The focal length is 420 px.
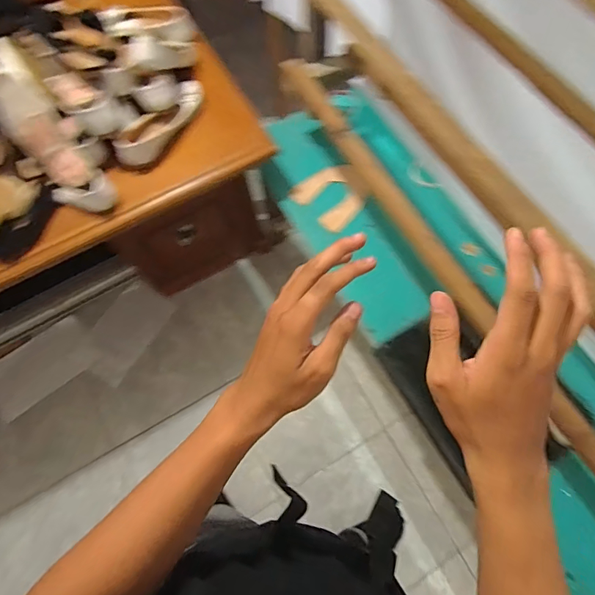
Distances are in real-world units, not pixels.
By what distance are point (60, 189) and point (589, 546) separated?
1.192 m

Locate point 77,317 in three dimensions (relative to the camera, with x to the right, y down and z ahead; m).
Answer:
(-0.761, 0.059, 1.521)

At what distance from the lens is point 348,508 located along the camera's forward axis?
1.328 meters

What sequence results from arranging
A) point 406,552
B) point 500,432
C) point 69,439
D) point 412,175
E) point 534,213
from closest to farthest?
point 500,432, point 534,213, point 412,175, point 406,552, point 69,439

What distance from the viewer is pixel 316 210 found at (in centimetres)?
101.0

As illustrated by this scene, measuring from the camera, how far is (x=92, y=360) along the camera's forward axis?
1.535 m

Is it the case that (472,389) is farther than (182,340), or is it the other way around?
(182,340)

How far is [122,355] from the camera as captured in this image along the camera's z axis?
154.5 centimetres

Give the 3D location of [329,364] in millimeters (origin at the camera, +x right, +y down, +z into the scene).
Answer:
(27, 52, 344)

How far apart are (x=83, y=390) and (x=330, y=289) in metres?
1.446

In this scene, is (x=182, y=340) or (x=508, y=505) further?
(x=182, y=340)

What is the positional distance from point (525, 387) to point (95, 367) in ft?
5.022

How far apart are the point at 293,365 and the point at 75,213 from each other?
0.726 m

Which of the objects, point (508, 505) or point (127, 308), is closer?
point (508, 505)

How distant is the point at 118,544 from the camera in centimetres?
35.4

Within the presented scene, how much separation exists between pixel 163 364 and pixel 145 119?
94.2cm

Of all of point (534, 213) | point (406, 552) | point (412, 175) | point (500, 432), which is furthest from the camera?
point (406, 552)

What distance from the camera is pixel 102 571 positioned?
0.346m

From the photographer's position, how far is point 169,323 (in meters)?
1.561

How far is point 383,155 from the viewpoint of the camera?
1059mm

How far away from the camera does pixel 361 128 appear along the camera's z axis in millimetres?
1064

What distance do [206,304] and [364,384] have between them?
2.112 ft

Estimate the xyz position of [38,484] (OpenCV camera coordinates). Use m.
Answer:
(-0.832, 0.596, 1.461)
